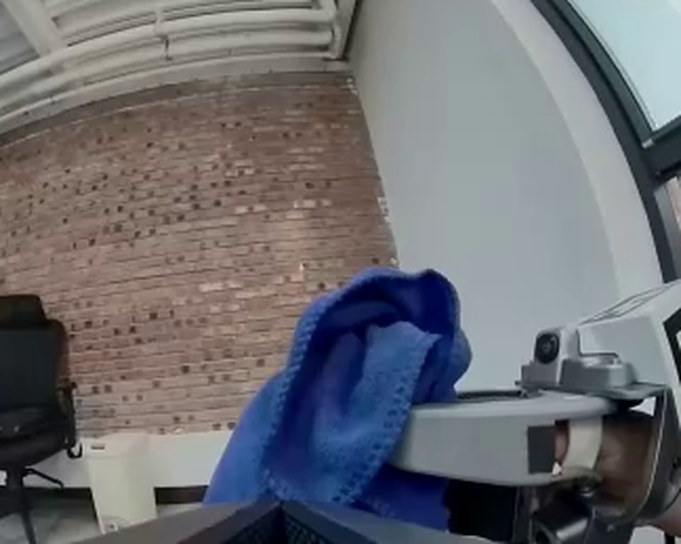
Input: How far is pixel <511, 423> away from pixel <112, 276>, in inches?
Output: 71.8
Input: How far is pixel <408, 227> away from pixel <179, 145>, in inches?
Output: 54.4
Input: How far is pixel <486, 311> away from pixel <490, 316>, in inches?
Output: 1.0
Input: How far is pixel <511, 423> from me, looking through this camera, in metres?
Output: 0.111
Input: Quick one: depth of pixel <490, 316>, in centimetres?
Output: 111.3
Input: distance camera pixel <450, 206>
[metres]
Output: 1.325
